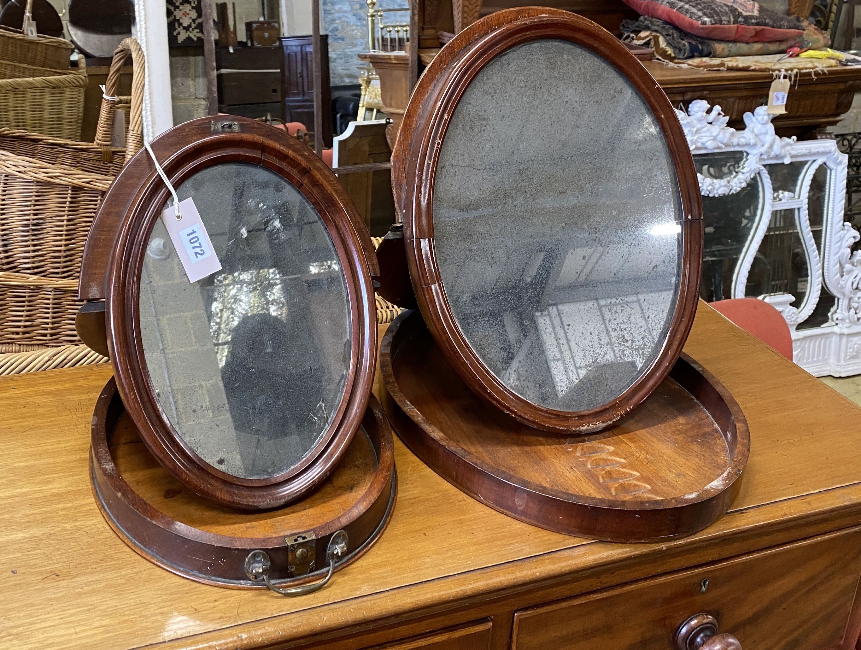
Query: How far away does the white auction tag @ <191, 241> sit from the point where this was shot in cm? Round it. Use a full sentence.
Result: From where the picture was taken, the white auction tag @ <191, 241> is about 92 cm away.
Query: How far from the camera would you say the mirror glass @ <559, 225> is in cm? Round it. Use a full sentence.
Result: The distance between the lens and the mirror glass @ <559, 225> is 103 cm.
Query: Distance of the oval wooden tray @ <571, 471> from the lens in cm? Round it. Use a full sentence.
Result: The estimated depth of the oval wooden tray @ <571, 471> from the camera is 101 cm.
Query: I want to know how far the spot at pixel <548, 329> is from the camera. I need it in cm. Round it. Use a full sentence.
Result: In this image, the depth of the spot at pixel <548, 329> is roughly 103 cm.
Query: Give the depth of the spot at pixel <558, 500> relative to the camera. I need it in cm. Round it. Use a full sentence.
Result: Along the camera's viewing axis, the spot at pixel <558, 500> is 95 cm out.
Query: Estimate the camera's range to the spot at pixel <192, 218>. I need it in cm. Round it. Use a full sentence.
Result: The estimated depth of the spot at pixel <192, 218> from the camera is 92 cm.
